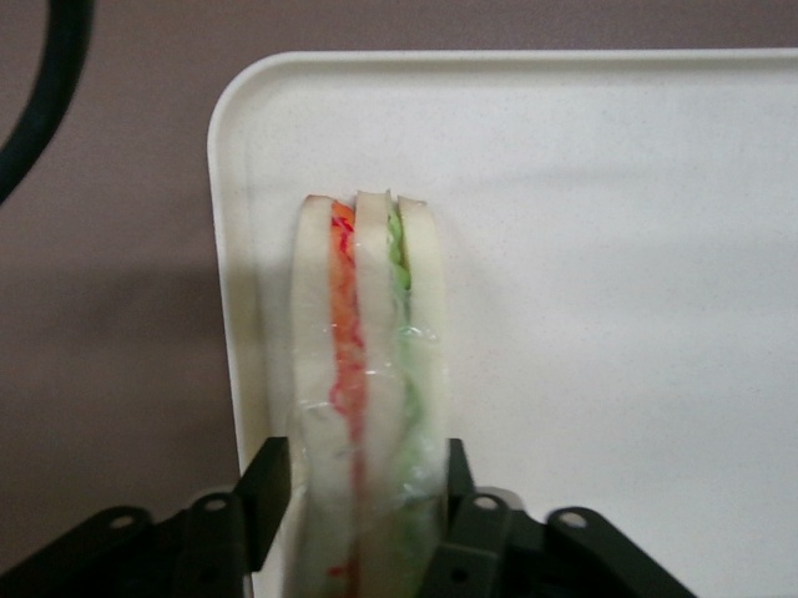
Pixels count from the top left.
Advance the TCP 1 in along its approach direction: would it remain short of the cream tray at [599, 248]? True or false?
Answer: True
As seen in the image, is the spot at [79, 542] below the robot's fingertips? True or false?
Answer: True
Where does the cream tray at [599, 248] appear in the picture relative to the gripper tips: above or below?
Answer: Above
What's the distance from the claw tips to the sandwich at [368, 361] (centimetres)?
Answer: ~4.1 cm
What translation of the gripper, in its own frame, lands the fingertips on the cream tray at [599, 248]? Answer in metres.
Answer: Right 0.093 m; up 0.069 m; forward 0.045 m
